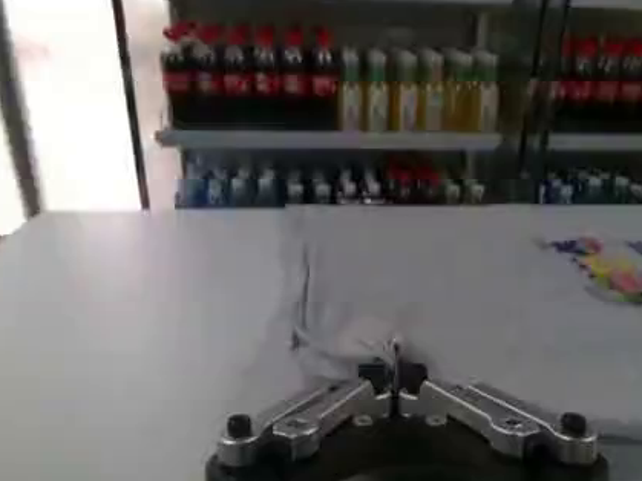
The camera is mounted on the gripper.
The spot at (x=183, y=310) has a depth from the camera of 15.4 inches.
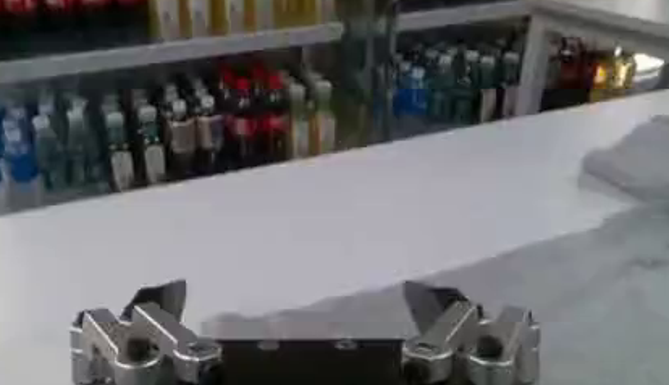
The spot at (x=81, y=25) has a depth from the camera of 40.7 inches.
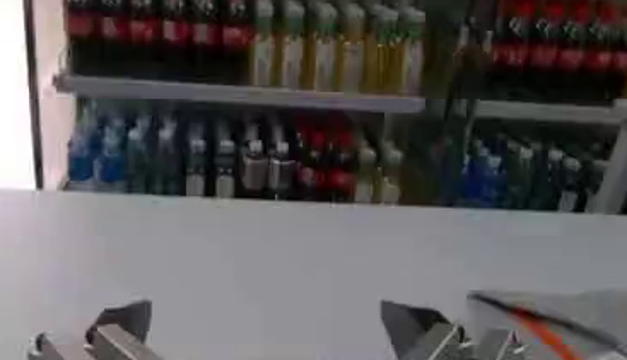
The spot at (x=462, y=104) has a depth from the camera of 52.8 inches.
